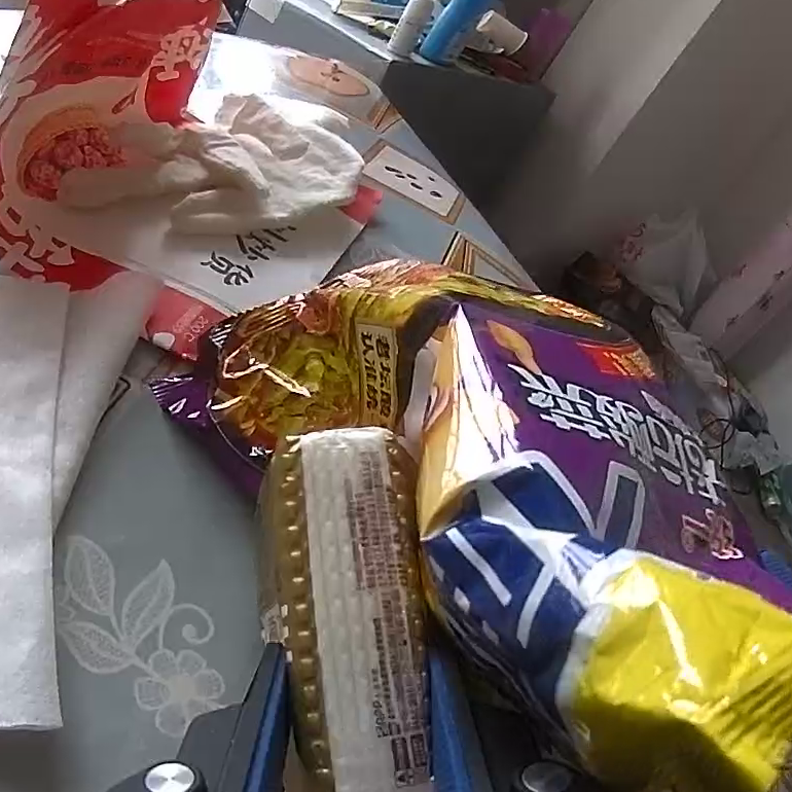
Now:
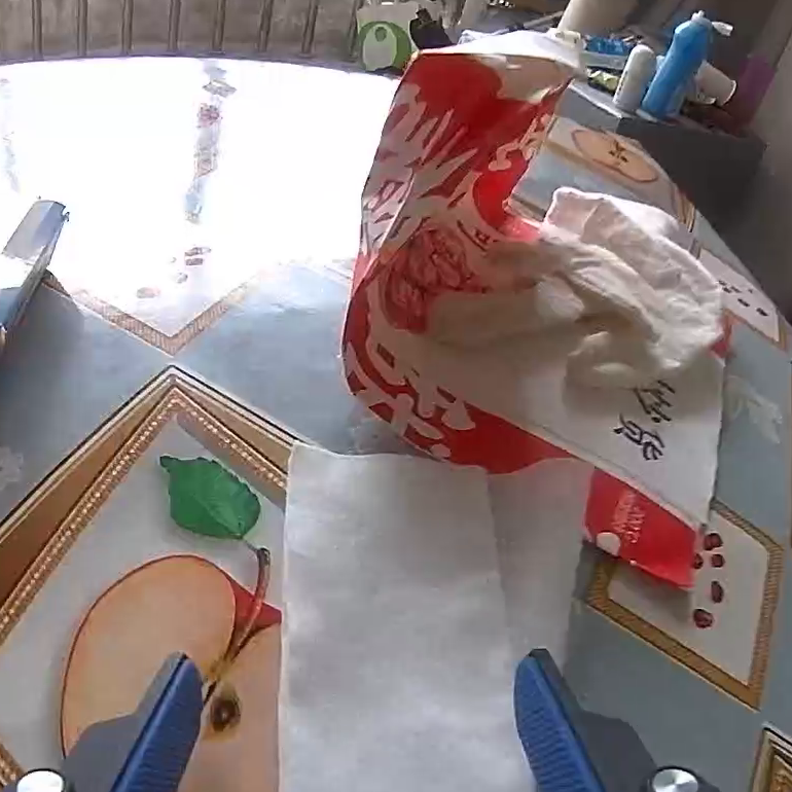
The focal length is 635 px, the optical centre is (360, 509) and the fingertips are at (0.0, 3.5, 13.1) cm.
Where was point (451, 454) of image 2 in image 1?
[45, 279]
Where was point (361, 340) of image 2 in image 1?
out of view
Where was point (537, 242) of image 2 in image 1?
[180, 130]
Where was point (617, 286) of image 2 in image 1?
[243, 159]
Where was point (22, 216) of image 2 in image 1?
out of view
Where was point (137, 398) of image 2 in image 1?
out of view
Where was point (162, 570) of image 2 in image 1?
out of view
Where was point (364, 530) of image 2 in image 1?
out of view
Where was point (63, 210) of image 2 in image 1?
out of view
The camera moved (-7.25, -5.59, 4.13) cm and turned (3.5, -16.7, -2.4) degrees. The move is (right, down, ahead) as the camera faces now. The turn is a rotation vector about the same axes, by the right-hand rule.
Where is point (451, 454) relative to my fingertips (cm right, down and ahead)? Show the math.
In image 1: (45, 279)
Lens distortion: too large to triangulate
Depth ≈ 18.2 cm
Right of the camera = (x - centre x) × depth / focal length = (451 - 360) × 18.2 / 635 = 2.6 cm
Down from the camera = (y - centre y) × depth / focal length = (454 - 509) × 18.2 / 635 = -1.6 cm
From the fingertips = (right, down, depth) - fingertips = (2.6, -1.6, 18.2) - (0.0, 3.5, 13.1) = (2.6, -5.1, 5.1) cm
Between the fingers? no
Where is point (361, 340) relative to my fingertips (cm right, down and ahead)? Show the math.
In image 1: out of view, so can't triangulate
Depth ≈ 17.9 cm
Right of the camera = (x - centre x) × depth / focal length = (361 - 360) × 17.9 / 635 = 0.0 cm
Down from the camera = (y - centre y) × depth / focal length = (340 - 509) × 17.9 / 635 = -4.8 cm
From the fingertips = (right, down, depth) - fingertips = (0.0, -4.8, 17.9) - (0.0, 3.5, 13.1) = (0.0, -8.3, 4.8) cm
Between the fingers? no
